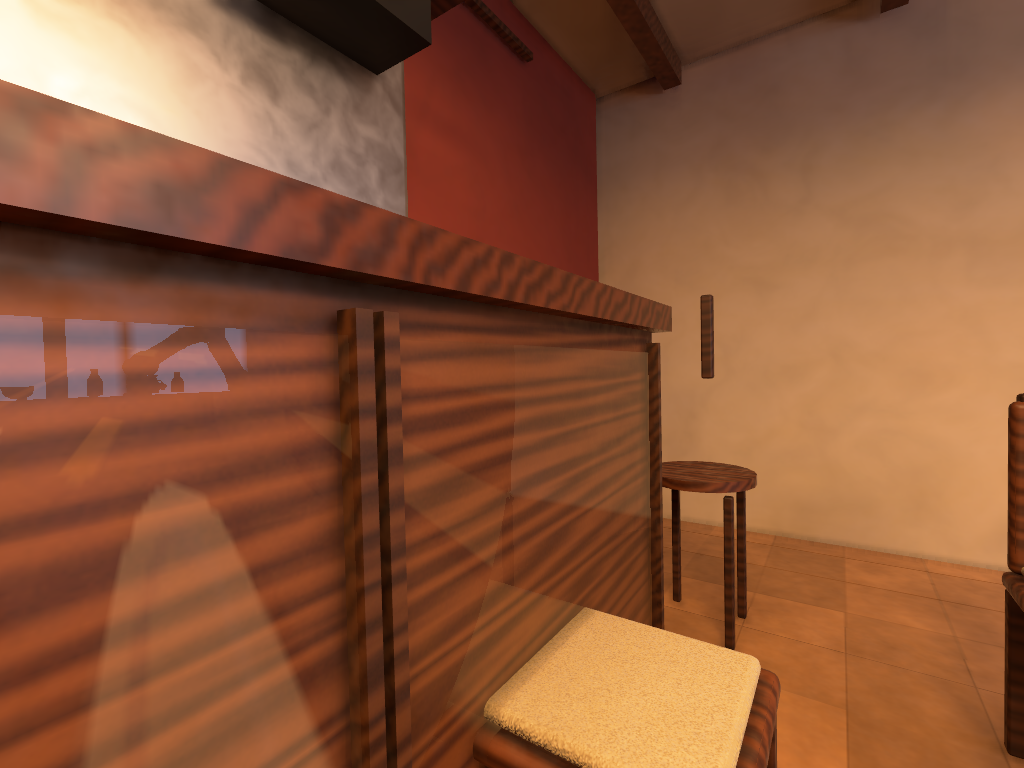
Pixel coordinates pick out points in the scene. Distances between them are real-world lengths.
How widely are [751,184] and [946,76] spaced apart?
1.003 m

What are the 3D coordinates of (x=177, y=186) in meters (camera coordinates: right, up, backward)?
(-0.274, 0.162, -0.386)

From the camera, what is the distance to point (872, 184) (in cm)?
272.1

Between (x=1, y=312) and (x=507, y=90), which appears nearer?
(x=1, y=312)

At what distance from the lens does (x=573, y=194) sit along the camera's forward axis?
10.846 feet

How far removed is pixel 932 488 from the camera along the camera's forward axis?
8.590 feet

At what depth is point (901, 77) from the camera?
8.634 feet

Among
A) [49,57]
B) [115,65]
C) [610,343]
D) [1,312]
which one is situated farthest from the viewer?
[610,343]

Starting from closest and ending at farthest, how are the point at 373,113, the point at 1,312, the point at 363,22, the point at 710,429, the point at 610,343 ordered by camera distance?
the point at 1,312
the point at 363,22
the point at 373,113
the point at 610,343
the point at 710,429

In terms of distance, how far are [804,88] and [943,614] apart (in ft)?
9.629

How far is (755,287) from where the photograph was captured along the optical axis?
3081 millimetres

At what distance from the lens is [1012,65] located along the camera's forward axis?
238.7 cm

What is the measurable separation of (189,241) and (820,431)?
334.1 centimetres

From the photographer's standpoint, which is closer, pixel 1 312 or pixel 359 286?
pixel 1 312

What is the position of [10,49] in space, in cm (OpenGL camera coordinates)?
(-48.2, 32.2, -45.5)

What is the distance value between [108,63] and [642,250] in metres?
3.357

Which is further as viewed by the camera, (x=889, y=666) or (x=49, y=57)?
(x=889, y=666)

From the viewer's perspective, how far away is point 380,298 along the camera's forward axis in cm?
62.0

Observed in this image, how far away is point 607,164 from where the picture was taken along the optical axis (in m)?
3.628

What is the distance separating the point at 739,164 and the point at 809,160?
398 mm

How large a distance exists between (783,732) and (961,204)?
2770 mm

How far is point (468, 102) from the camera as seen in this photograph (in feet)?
7.776

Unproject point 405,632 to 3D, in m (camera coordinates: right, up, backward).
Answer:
(-0.134, -0.312, -0.594)
